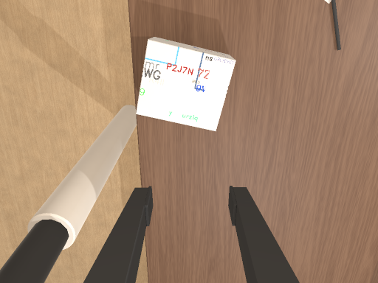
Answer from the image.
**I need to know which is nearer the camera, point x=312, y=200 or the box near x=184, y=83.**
box near x=184, y=83

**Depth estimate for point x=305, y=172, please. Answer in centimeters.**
50

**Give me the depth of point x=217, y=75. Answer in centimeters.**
37

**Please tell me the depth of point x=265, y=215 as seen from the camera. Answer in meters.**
0.54

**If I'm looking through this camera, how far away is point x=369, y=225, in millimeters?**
545

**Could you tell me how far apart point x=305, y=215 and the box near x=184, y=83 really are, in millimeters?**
358

